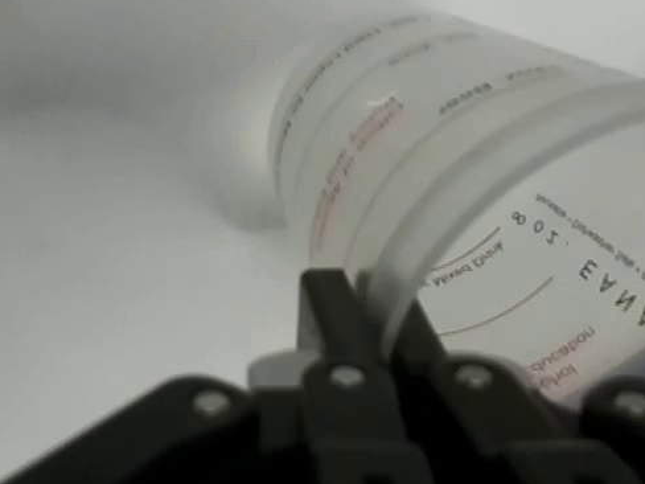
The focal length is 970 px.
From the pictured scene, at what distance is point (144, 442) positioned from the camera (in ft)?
0.362

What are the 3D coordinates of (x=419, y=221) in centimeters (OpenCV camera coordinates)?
(1.5, -0.3, 15.4)

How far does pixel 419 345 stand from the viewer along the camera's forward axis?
0.476ft

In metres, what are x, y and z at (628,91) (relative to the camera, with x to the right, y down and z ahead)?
(0.045, -0.023, 0.154)

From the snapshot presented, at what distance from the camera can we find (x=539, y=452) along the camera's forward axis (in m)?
0.108

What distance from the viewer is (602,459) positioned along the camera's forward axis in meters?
0.108

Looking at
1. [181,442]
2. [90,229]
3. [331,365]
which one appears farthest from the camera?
[90,229]

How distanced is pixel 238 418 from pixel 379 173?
0.227ft

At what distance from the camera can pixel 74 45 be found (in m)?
0.256

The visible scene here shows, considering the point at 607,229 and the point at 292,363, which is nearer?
the point at 292,363

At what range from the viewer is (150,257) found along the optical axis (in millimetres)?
287

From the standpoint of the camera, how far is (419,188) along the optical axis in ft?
0.524

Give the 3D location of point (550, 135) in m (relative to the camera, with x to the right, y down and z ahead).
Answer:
(0.033, -0.016, 0.151)

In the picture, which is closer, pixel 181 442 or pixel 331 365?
pixel 181 442

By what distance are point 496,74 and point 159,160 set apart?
122mm

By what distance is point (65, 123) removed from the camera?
0.264 m

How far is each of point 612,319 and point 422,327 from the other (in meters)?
0.077

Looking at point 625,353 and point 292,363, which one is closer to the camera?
point 292,363

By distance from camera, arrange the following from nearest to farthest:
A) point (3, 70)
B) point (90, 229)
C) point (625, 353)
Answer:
point (625, 353), point (3, 70), point (90, 229)

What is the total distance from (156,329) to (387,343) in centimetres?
16.4

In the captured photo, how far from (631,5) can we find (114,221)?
160mm

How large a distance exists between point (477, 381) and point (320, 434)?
2.8cm

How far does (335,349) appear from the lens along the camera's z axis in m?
0.140
